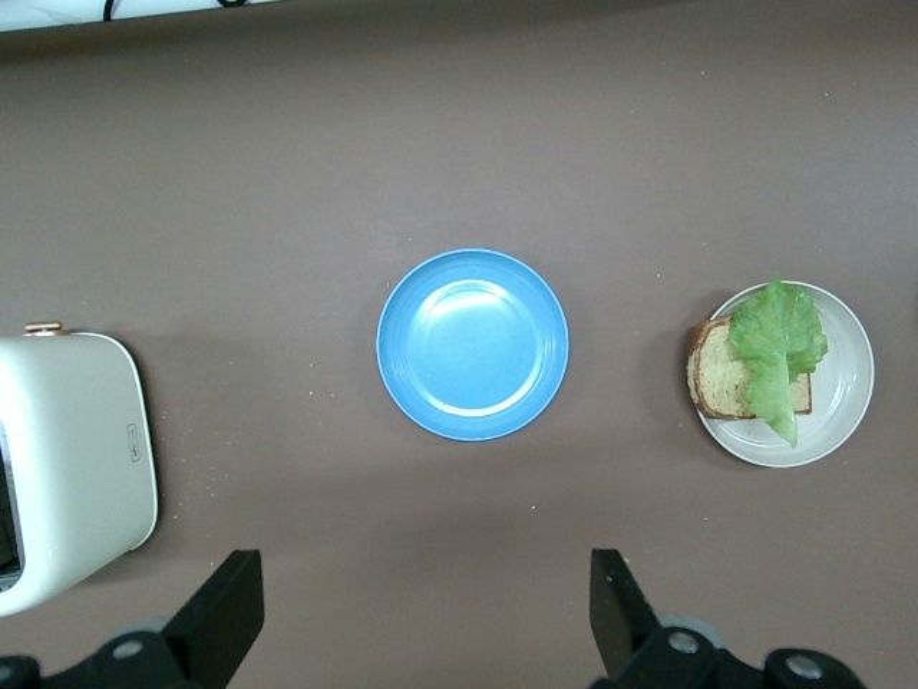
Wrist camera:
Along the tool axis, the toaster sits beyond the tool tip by 29.5 centimeters.
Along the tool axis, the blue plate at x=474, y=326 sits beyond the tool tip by 43.4 centimeters.
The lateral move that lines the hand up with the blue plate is 2.1 centimeters to the right.
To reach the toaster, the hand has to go left.
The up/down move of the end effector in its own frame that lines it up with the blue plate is 5.0 centimeters up.
